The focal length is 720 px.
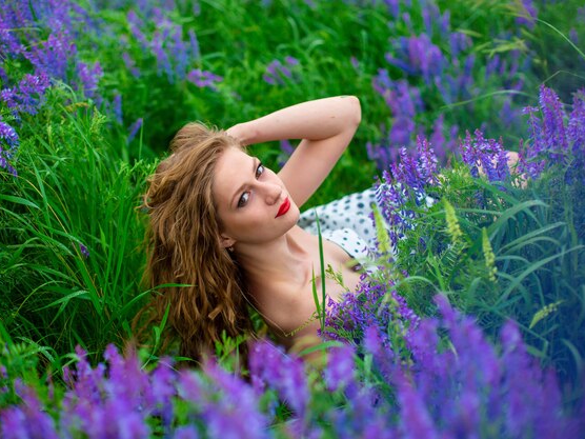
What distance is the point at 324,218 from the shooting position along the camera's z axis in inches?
140

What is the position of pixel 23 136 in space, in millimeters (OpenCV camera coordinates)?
(-1123, -347, 2985)

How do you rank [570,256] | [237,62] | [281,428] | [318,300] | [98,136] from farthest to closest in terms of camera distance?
[237,62], [98,136], [318,300], [570,256], [281,428]

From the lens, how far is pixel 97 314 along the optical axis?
2.70 meters

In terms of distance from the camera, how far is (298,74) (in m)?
4.33

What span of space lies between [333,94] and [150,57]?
1.09 meters

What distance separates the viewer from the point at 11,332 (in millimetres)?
2566

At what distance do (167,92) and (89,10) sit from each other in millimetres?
633

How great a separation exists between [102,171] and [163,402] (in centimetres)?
177

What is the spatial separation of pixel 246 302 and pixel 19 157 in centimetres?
106

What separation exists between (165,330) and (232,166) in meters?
0.72

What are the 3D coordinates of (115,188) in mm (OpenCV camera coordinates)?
(-741, -128, 2991)

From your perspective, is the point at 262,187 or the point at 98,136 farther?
the point at 98,136

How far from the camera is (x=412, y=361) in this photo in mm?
1939

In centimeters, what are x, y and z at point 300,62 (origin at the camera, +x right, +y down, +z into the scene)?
(5, -102, 466)

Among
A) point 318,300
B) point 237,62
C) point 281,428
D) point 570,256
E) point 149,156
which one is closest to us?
point 281,428

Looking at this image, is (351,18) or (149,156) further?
(351,18)

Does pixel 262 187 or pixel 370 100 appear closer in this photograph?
pixel 262 187

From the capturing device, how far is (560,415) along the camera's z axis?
160 cm

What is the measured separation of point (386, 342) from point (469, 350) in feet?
2.13

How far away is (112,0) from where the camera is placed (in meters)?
5.09

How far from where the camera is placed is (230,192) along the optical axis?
266 cm

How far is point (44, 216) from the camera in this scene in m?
2.71
